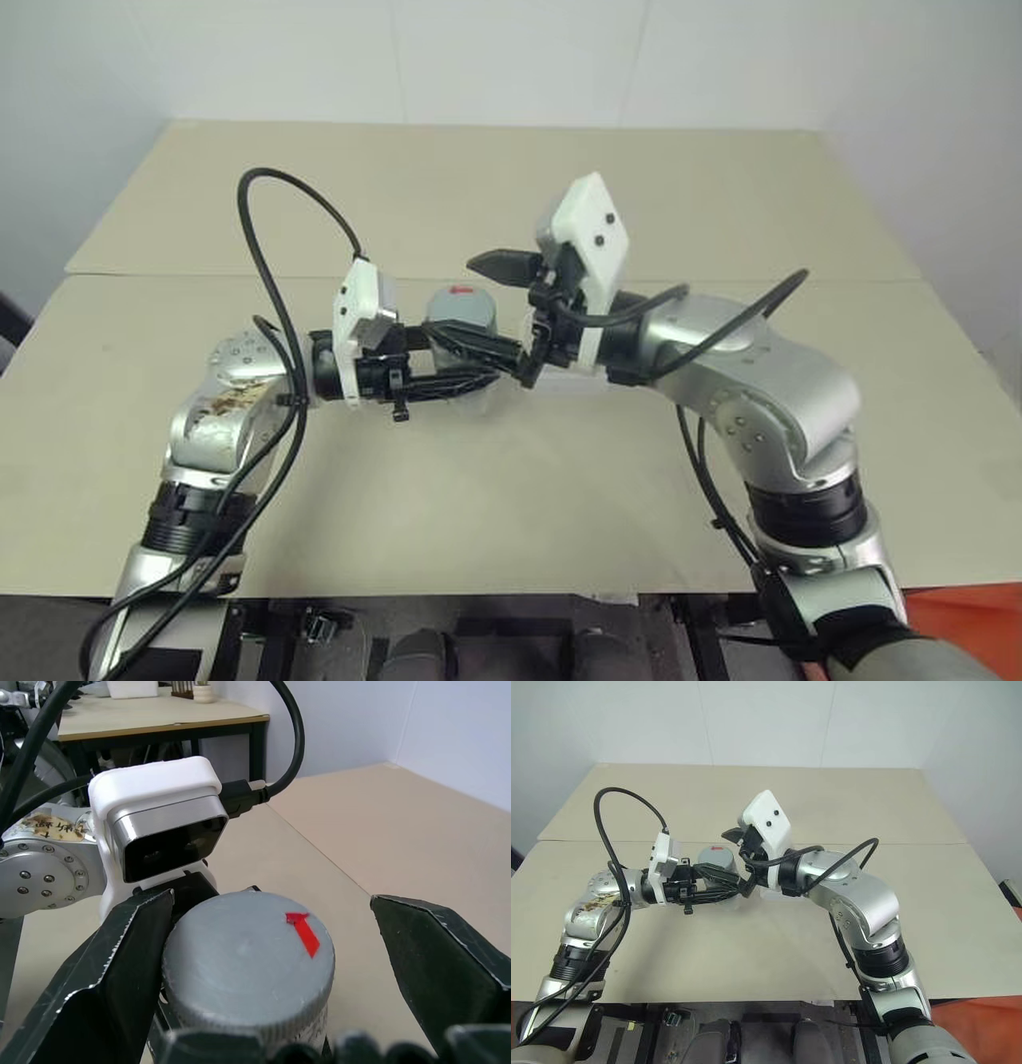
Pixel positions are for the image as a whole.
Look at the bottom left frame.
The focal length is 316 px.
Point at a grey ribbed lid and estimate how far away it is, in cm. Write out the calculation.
Pixel: (248, 960)
Endpoints: (166, 943), (330, 990)
Size in pixels = √((330 - 166)² + (990 - 943)²) = 171 px
Real size ≈ 4.4 cm
Depth = focal length × real size / size in pixels = 316 × 4.4 / 171 = 8.1 cm
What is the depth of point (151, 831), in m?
0.107
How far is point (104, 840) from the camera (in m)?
0.125
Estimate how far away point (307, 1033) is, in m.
0.077
